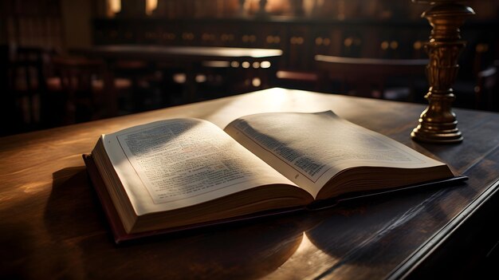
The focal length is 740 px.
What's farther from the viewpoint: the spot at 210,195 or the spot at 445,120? It would be the spot at 445,120.
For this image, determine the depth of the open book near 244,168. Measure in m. Maybe 0.760 meters.
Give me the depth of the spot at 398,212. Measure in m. 0.757 meters from the camera.
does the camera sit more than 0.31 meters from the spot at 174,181 Yes.
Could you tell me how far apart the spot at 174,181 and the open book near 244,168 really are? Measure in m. Around 0.073 meters, point to point.
